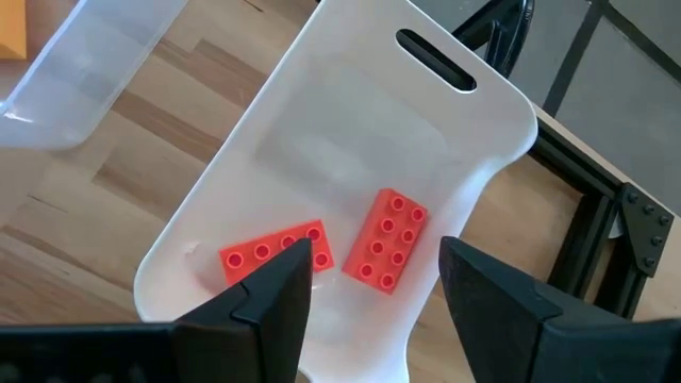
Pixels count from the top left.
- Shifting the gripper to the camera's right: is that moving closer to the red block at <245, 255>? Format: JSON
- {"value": "no"}
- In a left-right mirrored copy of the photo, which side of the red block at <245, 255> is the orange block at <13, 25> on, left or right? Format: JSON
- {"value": "right"}
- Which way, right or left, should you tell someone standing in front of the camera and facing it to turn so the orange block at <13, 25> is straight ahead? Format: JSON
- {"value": "right"}
